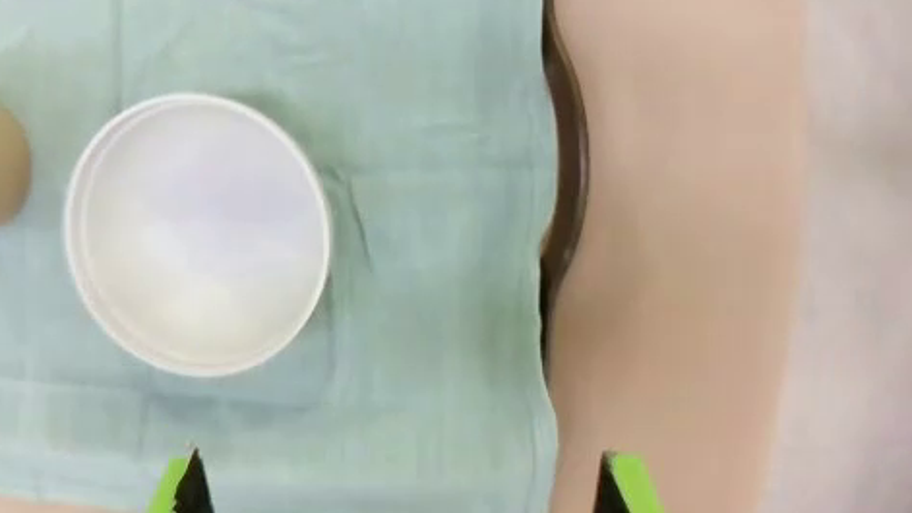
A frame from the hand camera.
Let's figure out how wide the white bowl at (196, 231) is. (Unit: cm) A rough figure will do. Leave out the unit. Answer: 12
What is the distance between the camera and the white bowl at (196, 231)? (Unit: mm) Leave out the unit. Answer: 312
